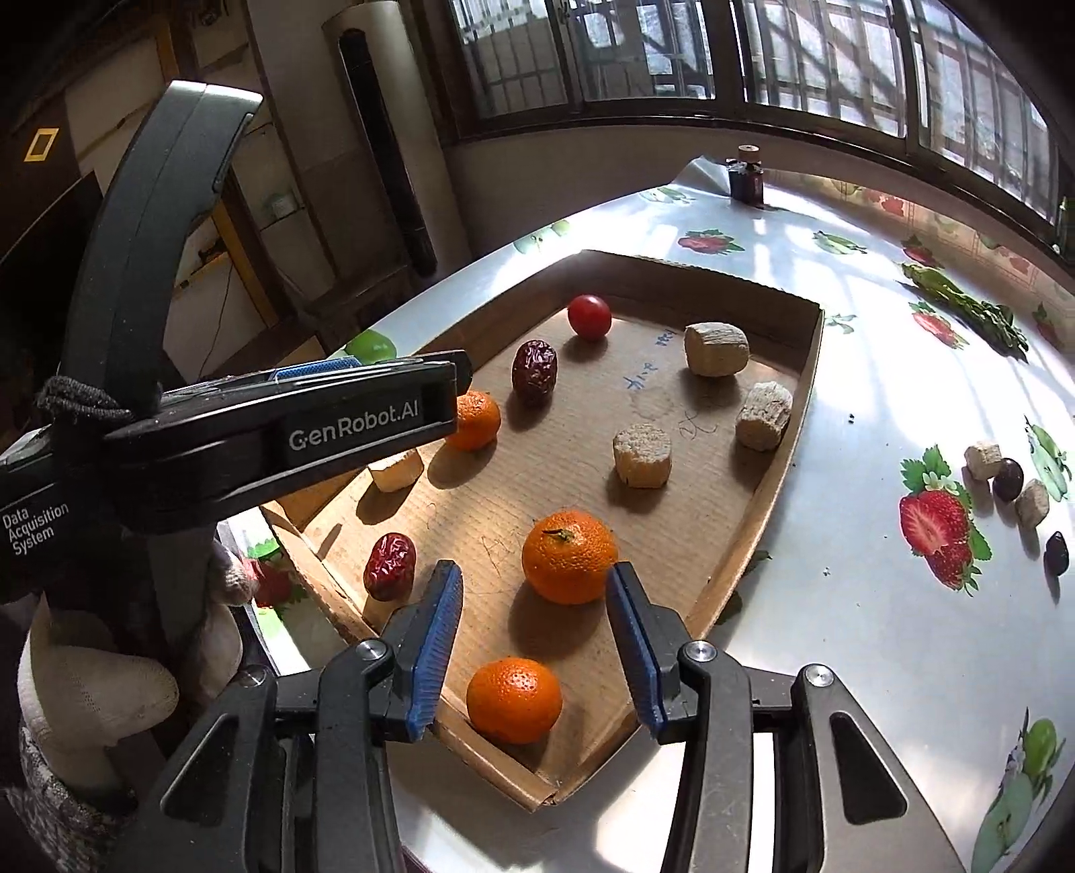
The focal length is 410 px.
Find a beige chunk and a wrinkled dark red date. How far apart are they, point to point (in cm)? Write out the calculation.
Beige chunk: at (763, 416), depth ≈ 17.2 cm
Wrinkled dark red date: at (535, 358), depth ≈ 22.9 cm
Difference across the image ≈ 11.3 cm
Depth difference = 22.9 - 17.2 = 5.7 cm
Straight-line distance = √(difference across the image² + depth difference²) = √(11.3² + 5.7²) = 12.7 cm
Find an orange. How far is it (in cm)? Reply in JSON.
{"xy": [512, 695], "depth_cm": 11.3}
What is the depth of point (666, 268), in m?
0.268
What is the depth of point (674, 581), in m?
0.155
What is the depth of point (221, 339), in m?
1.485
